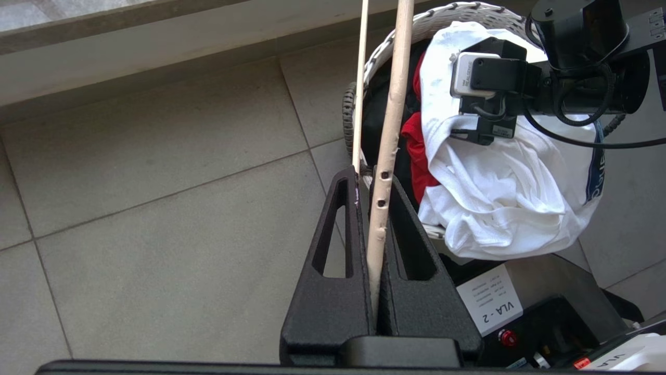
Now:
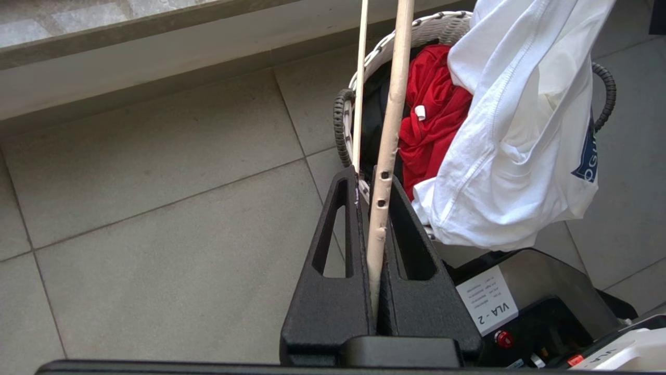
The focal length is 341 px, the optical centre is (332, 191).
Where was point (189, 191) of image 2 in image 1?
[192, 182]
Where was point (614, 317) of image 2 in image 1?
[618, 318]
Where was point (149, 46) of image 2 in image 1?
[151, 32]
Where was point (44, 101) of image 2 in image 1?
[44, 88]
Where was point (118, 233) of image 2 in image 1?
[119, 223]
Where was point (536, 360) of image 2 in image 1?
[538, 358]
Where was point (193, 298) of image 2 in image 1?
[195, 290]
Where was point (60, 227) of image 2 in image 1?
[61, 216]
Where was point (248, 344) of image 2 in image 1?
[250, 336]
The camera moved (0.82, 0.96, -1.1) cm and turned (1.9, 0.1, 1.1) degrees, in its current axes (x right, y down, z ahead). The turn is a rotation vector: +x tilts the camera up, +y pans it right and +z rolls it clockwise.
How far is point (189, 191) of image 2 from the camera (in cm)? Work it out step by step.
Same point in image 1: (192, 182)
Lens distortion: small
With the camera's turn undone = (192, 182) rotated by (-1.9, -0.1, -1.1) degrees = (191, 196)
Parallax in y = 196 − 191 = 5 px, too small to triangulate
Depth ≈ 75.4 cm
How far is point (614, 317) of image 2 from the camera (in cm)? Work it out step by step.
Same point in image 1: (618, 318)
Lens distortion: small
With the camera's turn undone = (618, 318) rotated by (-1.9, -0.1, -1.1) degrees = (623, 325)
Parallax in x = 623 − 614 = 9 px, too small to triangulate
Depth ≈ 61.8 cm
